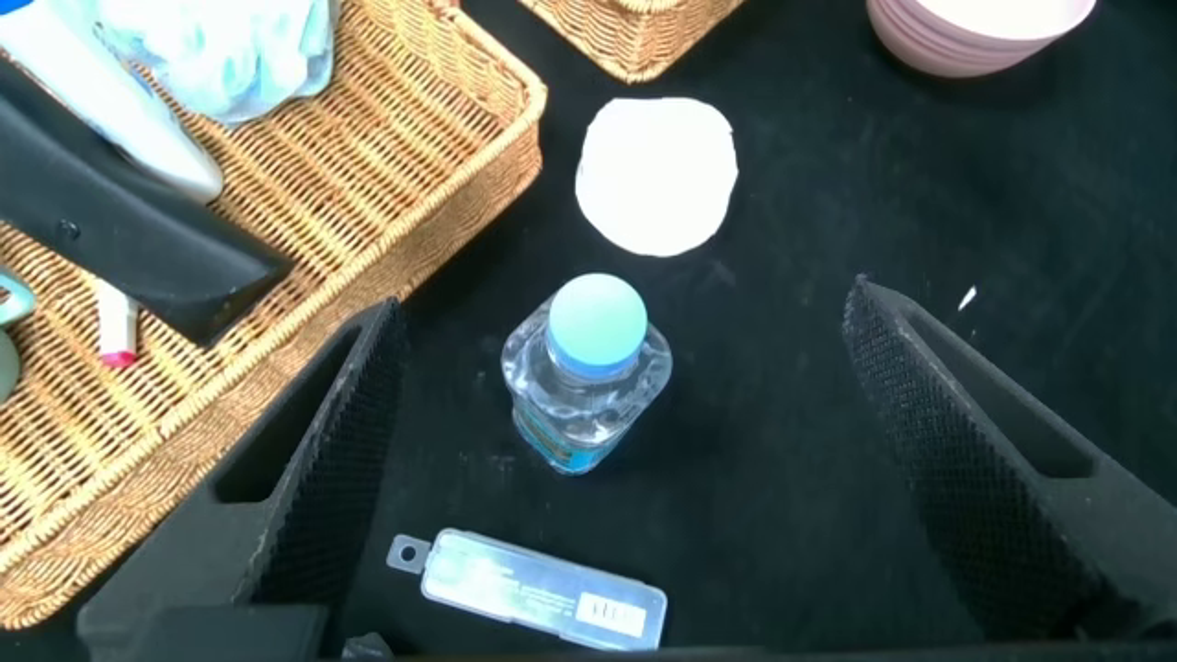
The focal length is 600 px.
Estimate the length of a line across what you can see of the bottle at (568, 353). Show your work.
Real size ≈ 5.6 cm
Edge pixels: (531, 316), (635, 420)
Apparent size = √((635 − 531)² + (420 − 316)²) = 147 px
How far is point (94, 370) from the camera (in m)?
0.327
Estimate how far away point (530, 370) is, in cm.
21.6
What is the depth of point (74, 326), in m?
0.334
